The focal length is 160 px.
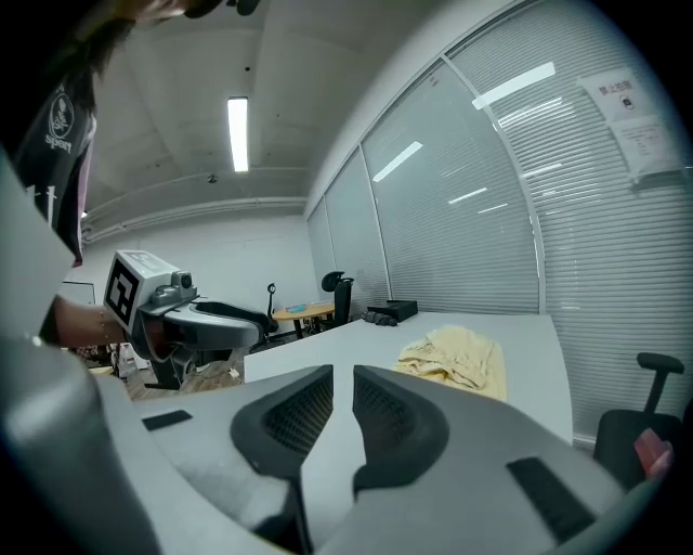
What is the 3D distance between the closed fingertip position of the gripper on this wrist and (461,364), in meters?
0.395

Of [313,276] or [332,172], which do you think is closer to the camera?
[332,172]

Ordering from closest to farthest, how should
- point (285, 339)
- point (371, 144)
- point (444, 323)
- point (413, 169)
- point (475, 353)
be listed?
point (475, 353) < point (444, 323) < point (413, 169) < point (371, 144) < point (285, 339)

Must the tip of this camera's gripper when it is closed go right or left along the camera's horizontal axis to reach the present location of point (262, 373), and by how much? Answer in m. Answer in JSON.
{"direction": "left", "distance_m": 0.302}

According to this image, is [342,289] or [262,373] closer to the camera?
[262,373]

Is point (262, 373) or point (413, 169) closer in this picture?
point (262, 373)

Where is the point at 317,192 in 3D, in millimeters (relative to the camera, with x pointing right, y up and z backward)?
(-497, 1454, -2487)

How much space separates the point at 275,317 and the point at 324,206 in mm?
1768

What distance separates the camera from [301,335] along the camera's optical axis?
1871 millimetres

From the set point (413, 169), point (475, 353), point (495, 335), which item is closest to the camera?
point (475, 353)

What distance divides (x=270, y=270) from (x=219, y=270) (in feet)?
3.252

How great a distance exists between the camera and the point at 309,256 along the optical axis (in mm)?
3346

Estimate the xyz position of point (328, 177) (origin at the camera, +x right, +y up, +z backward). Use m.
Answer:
(-0.271, 1.453, -2.072)

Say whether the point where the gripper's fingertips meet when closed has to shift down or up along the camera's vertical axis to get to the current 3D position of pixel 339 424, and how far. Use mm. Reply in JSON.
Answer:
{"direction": "down", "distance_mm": 238}

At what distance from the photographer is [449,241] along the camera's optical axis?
2.861 feet

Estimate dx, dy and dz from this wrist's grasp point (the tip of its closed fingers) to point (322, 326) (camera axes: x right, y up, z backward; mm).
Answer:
(-346, -583, -2075)

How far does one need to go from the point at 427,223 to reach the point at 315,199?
2.204m

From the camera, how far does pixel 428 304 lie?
1087mm

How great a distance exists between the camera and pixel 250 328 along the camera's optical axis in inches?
5.62

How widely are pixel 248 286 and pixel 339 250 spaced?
1.954 m

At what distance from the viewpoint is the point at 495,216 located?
0.616 m

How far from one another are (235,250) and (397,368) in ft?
11.157

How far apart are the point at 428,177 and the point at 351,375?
46.08 inches

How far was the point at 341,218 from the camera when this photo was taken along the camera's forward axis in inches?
78.91

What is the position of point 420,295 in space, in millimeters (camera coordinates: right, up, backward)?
(535, -110, -1142)

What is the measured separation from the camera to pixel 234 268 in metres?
2.750

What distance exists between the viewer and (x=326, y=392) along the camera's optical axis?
0.095m
